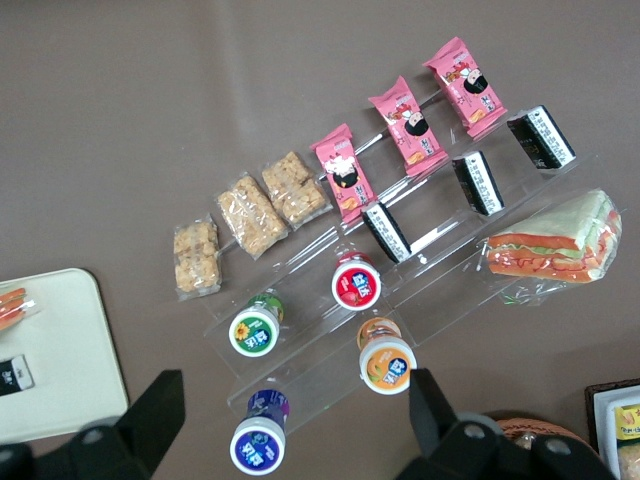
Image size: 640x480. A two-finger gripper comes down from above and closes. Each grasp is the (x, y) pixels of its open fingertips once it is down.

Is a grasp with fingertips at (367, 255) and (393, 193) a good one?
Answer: No

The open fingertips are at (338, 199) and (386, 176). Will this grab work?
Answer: No

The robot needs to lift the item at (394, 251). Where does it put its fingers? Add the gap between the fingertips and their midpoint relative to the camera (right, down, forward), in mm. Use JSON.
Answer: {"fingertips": [[369, 240], [399, 222]], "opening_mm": 42, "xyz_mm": [74, -11, 476]}

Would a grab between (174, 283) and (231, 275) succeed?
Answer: Yes

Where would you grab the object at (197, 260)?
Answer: [[171, 262], [226, 253]]

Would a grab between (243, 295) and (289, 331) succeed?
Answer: Yes

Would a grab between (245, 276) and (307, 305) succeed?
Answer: No

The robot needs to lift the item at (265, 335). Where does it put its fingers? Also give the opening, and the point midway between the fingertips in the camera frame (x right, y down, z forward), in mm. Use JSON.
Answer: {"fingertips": [[231, 309], [285, 341]], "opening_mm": 75, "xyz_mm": [-80, 103, 464]}

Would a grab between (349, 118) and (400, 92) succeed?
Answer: No

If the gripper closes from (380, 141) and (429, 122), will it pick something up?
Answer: Yes

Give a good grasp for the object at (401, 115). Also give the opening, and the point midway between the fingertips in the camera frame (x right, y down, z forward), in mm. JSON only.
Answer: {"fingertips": [[383, 152], [428, 112]], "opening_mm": 82, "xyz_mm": [113, -150, 536]}

